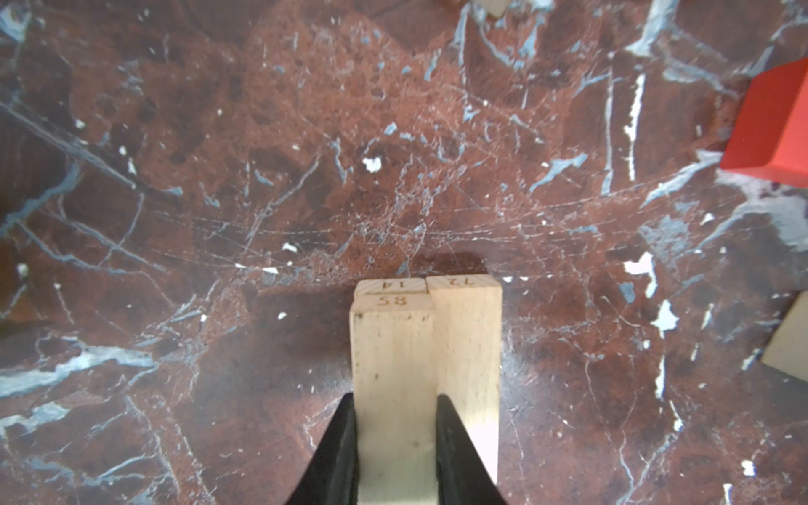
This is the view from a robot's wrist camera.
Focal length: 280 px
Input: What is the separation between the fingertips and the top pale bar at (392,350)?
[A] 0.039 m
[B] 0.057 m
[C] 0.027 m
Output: C
